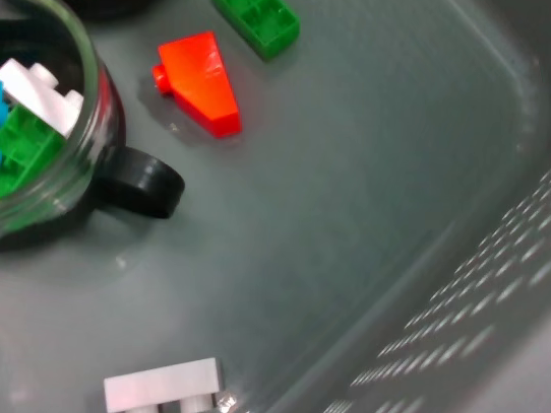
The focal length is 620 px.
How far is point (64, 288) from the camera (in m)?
0.20
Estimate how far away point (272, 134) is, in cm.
21.2
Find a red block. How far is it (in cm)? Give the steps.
Position in the image: (191, 74)
Edge pixels: (178, 40), (209, 131)
Span in pixels = sqrt((209 - 178)^2 + (131 - 40)^2) = 96 px
Physical span: about 3.2 cm
Depth = focal length * physical span / span in pixels = 620 * 3.2 / 96 = 20.7 cm
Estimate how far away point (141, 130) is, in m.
0.21
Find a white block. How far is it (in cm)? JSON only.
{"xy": [24, 88], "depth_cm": 19.3}
